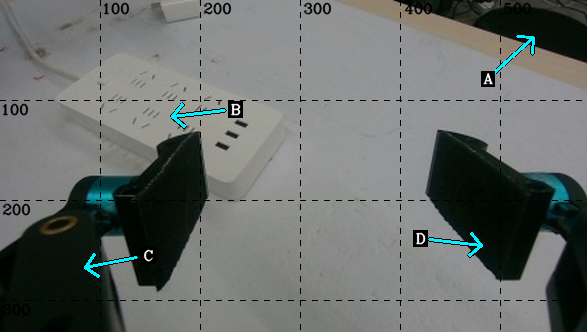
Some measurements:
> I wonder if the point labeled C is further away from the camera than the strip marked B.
nope
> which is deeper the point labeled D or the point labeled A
the point labeled A
